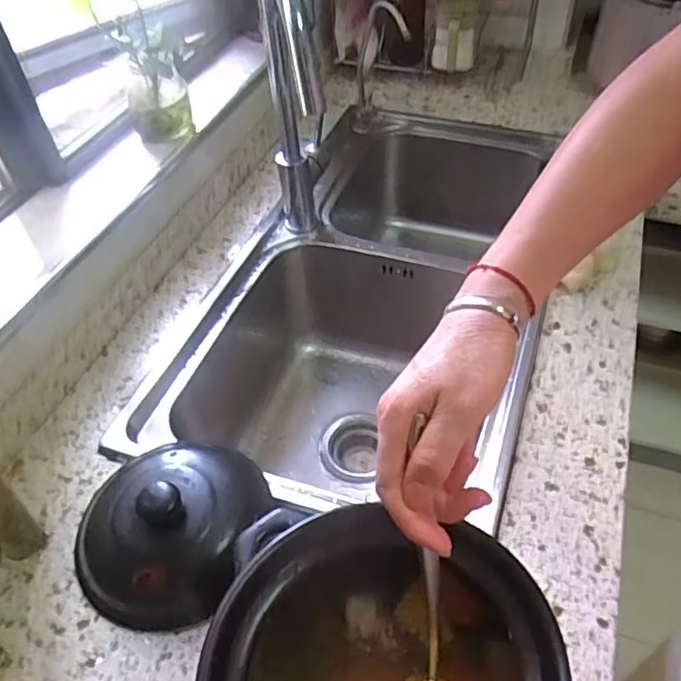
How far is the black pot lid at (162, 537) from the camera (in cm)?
54.9
